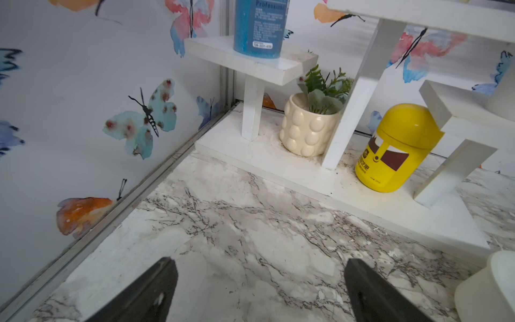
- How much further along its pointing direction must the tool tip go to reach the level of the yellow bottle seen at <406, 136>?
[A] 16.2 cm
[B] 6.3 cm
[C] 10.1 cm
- A
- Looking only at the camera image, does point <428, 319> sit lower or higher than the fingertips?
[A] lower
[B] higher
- A
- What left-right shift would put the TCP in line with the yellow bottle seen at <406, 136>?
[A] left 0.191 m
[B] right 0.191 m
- B
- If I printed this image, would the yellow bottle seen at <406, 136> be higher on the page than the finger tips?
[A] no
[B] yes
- B
